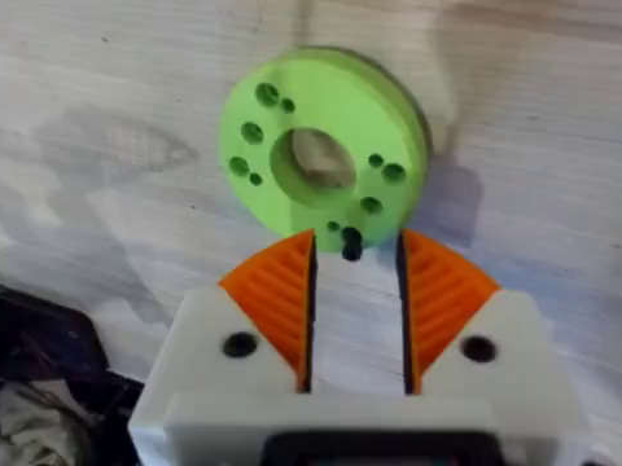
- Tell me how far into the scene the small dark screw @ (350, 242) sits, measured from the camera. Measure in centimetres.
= 20.3
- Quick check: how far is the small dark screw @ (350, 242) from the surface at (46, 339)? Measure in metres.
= 0.309
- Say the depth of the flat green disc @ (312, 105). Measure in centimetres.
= 18.0
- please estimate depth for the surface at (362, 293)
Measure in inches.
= 10.1
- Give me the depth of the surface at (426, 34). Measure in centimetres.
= 16.9
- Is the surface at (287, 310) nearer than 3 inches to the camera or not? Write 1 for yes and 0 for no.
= 0
